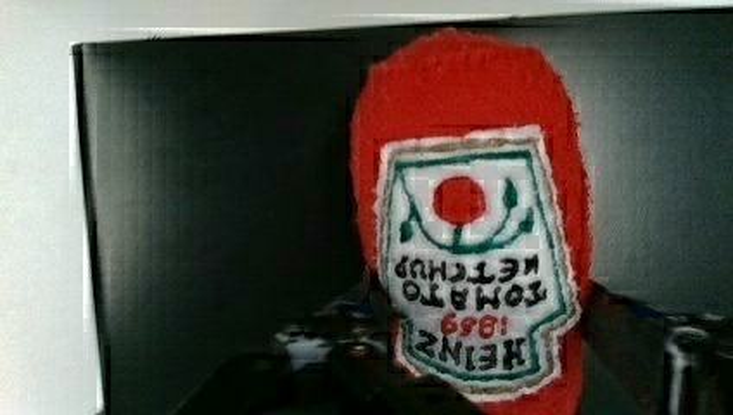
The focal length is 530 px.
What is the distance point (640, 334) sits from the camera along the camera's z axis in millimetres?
131

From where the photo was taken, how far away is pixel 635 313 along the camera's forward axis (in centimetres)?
13.5

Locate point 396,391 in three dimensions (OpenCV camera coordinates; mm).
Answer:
(4, 31, 87)

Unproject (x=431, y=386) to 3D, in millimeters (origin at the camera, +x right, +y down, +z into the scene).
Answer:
(9, 30, 88)

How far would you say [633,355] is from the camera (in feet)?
0.438

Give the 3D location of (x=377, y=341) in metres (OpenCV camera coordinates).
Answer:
(0.001, 0.030, 0.115)

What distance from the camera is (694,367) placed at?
111 mm

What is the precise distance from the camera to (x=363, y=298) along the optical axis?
0.461 feet

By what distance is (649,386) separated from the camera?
126mm

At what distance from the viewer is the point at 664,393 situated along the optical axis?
0.393 ft

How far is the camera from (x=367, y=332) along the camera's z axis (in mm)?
118

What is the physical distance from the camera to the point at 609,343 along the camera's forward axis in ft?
0.471
